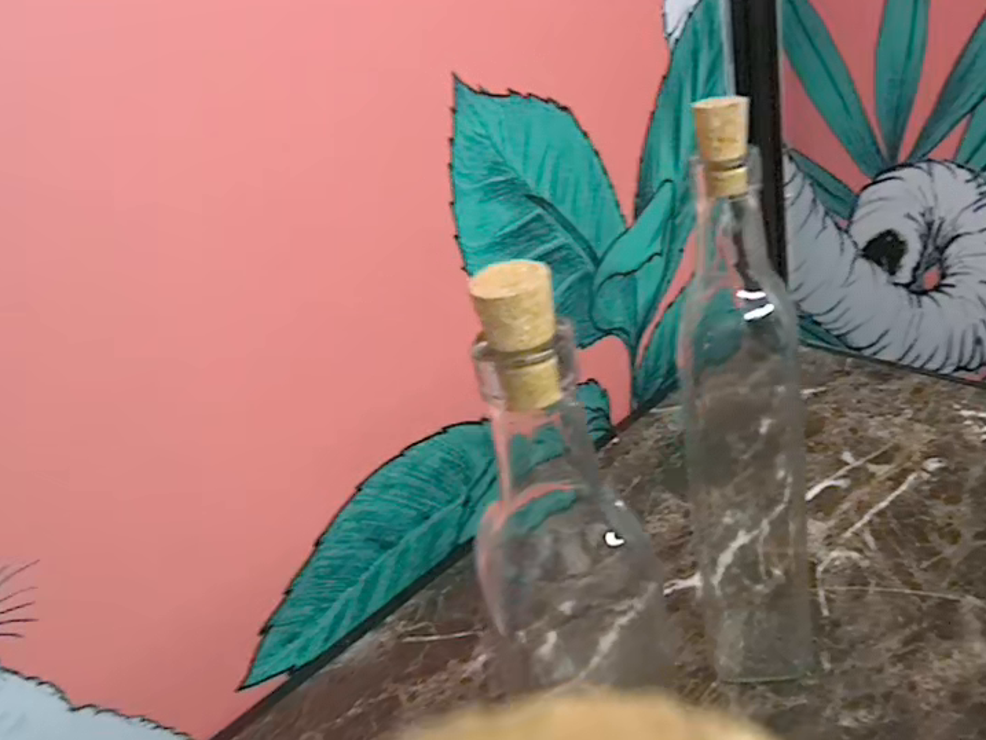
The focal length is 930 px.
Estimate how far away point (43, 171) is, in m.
0.421
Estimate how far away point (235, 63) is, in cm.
47.8
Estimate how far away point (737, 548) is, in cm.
44.3
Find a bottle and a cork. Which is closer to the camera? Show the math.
Bottle: pixel (739, 322), depth ≈ 39.8 cm
Cork: pixel (509, 288), depth ≈ 25.2 cm
Comparison: 25.2 < 39.8
Answer: cork
